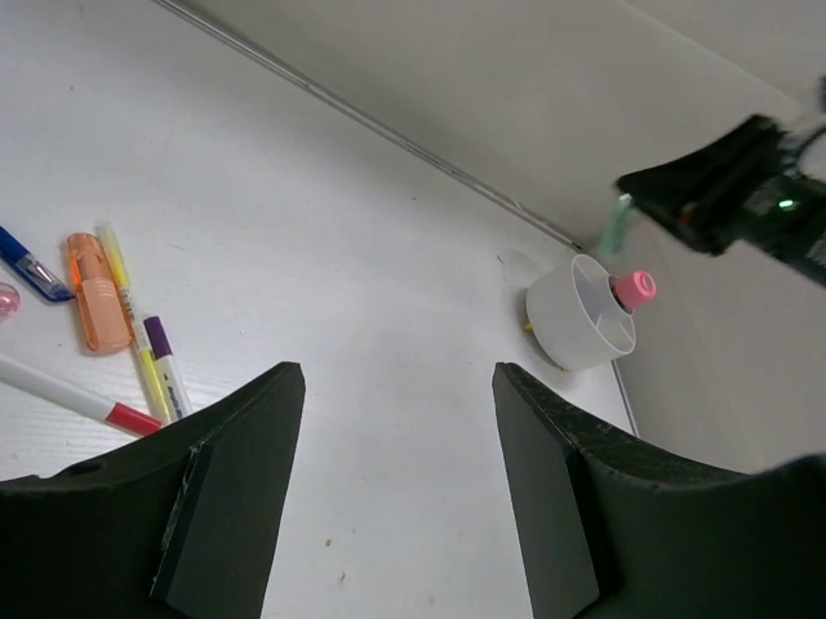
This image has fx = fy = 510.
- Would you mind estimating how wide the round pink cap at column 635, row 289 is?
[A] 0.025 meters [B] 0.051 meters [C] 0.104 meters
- B
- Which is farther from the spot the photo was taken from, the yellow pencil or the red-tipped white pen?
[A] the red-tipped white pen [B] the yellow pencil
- B
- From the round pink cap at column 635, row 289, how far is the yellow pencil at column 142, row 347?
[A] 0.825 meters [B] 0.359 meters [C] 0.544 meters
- C
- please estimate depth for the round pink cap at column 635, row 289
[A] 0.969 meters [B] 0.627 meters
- B
